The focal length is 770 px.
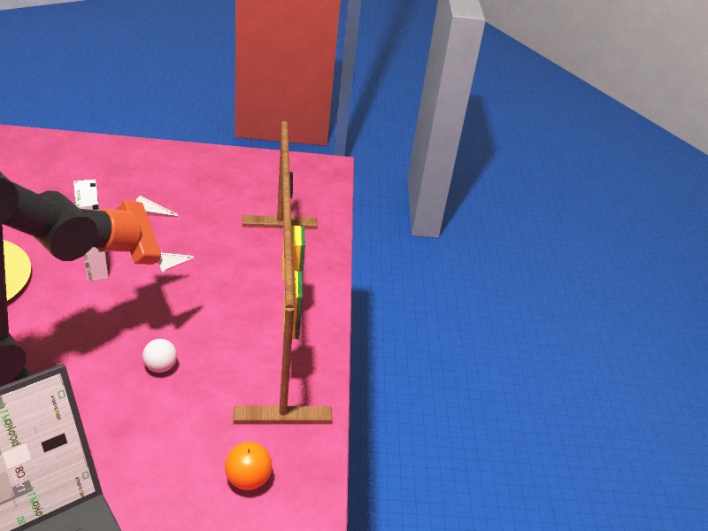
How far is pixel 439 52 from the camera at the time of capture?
258.0 cm

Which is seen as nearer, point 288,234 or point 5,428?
point 5,428

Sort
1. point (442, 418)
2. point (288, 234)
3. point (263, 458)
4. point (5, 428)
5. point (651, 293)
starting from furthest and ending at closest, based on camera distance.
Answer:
1. point (651, 293)
2. point (442, 418)
3. point (288, 234)
4. point (263, 458)
5. point (5, 428)

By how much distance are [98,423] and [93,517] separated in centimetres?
17.6

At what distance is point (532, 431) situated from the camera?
2.236 m

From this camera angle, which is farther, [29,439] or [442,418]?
[442,418]

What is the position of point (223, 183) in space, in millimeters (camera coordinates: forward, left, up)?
(1762, 298, 187)

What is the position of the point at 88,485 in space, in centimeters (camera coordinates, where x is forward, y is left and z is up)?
(109.4, 37.7, -31.2)

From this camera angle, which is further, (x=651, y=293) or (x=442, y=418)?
(x=651, y=293)

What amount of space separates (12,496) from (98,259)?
520mm

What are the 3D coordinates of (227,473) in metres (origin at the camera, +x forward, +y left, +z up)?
(1.131, 0.186, -0.306)

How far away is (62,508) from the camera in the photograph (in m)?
1.081

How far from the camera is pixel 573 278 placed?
280.4 centimetres

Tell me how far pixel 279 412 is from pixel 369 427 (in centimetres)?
97.0

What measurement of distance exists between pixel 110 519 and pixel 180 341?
0.367 m

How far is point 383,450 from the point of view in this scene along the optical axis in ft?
6.985

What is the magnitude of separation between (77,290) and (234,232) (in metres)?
0.343

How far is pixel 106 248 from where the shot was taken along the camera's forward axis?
120.8cm

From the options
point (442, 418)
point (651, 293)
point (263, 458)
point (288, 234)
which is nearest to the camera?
point (263, 458)

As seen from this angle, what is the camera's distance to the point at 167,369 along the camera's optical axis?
4.248ft

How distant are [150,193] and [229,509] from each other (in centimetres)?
82.0

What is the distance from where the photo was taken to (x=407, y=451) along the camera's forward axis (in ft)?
7.005

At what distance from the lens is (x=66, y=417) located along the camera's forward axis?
1.048m
